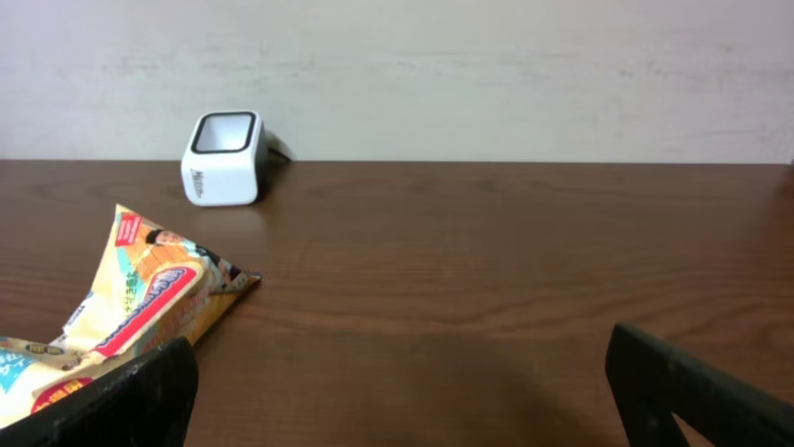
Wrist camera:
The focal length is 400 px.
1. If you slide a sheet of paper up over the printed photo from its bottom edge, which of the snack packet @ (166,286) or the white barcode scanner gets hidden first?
the snack packet
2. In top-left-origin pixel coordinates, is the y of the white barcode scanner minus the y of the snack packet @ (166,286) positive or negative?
negative
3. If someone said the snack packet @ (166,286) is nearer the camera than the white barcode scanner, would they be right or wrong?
right
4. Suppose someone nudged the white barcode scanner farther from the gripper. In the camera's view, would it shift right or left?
left
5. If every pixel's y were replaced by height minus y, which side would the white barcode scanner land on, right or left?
left
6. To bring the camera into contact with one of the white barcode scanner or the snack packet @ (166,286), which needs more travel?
the white barcode scanner
